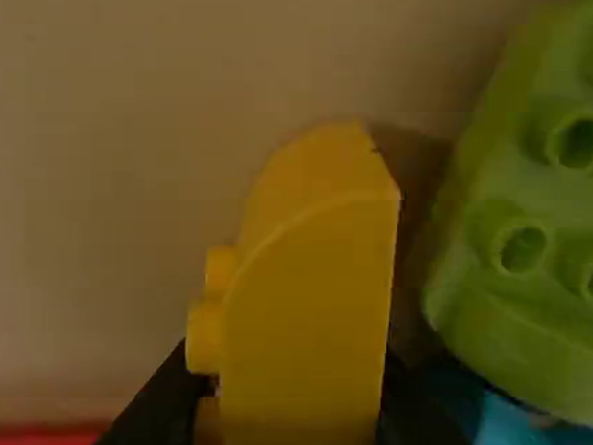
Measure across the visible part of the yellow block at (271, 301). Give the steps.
Real span ~ 2.4 cm
Edges: (201, 295), (389, 313)
Span in pixels = sqrt((389 - 201)**2 + (313 - 295)**2) = 189 px
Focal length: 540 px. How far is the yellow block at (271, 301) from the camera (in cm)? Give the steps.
Depth = focal length * real span / span in pixels = 540 * 2.4 / 189 = 6.9 cm
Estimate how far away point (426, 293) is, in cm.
7.6
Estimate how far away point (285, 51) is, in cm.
8.5
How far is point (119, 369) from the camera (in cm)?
9.6
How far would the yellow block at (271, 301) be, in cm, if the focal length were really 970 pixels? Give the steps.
Depth = focal length * real span / span in pixels = 970 * 2.4 / 189 = 12.3 cm
